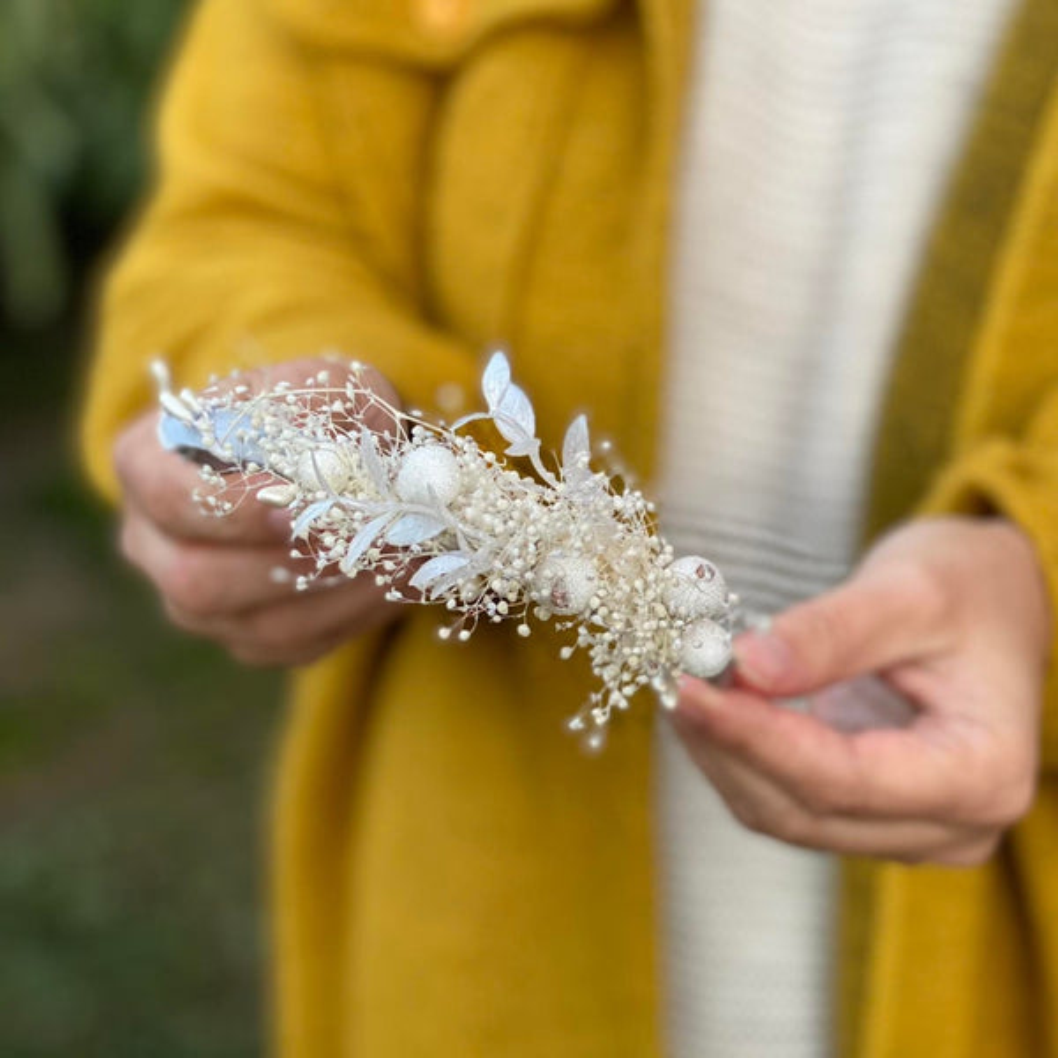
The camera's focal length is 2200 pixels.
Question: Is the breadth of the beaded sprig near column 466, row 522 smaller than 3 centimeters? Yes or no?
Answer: no

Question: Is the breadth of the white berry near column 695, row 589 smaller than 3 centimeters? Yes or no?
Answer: yes

